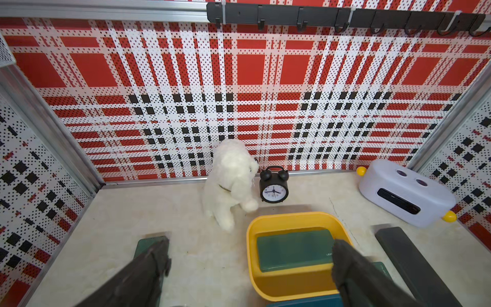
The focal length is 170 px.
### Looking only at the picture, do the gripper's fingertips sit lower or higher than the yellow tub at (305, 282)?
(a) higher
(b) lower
(a)

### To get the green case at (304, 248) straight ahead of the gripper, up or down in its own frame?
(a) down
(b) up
(a)

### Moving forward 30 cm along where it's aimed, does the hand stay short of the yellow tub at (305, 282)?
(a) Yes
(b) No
(b)

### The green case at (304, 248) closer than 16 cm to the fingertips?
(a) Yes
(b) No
(b)

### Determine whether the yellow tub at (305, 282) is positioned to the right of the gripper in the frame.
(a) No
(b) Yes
(b)

